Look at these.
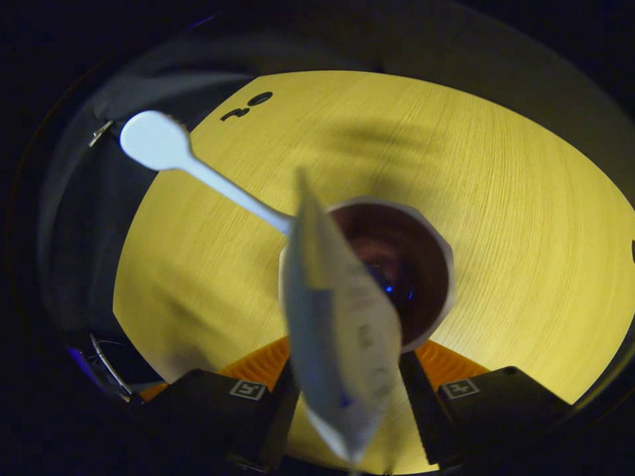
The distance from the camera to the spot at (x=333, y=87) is 290 mm.
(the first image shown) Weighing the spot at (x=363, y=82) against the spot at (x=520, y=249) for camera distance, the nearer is the spot at (x=520, y=249).
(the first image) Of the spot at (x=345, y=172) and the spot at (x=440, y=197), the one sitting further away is the spot at (x=345, y=172).
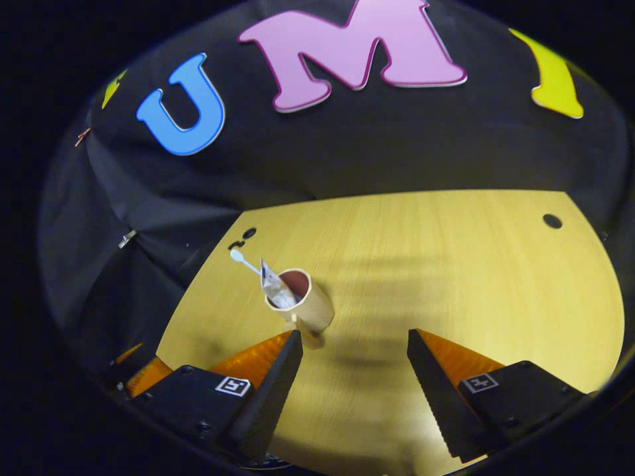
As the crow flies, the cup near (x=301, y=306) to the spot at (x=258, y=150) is 419 mm.
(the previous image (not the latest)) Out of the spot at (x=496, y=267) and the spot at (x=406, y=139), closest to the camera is the spot at (x=496, y=267).
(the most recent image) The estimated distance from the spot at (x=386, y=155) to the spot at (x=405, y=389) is 498 mm.
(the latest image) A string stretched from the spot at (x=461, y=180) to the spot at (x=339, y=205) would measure 339 mm.
